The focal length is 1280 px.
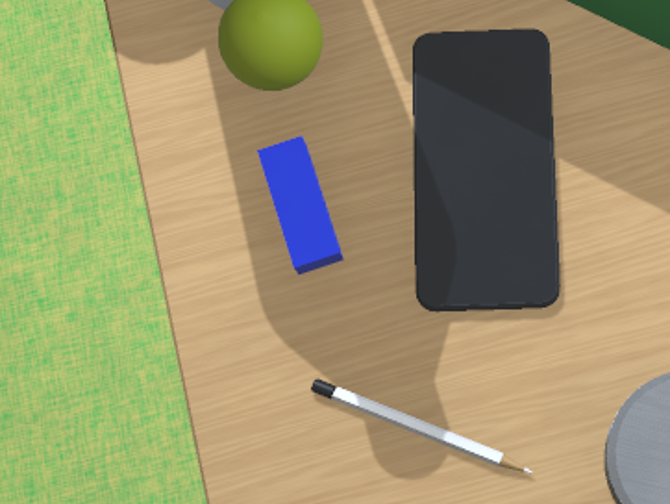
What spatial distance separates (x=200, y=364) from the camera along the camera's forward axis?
27.26 inches

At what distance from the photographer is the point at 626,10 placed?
0.685 metres

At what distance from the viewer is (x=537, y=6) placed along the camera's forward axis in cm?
71.7

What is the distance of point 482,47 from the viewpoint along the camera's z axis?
2.319 ft

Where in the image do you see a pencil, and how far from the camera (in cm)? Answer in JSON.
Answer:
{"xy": [415, 425], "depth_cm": 66.0}

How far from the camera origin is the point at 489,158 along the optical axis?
69.0cm

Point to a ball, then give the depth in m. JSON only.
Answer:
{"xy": [271, 37], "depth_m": 0.676}

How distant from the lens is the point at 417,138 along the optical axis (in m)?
0.699

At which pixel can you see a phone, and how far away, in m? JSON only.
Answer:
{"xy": [483, 171], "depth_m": 0.688}

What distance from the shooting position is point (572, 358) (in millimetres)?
663
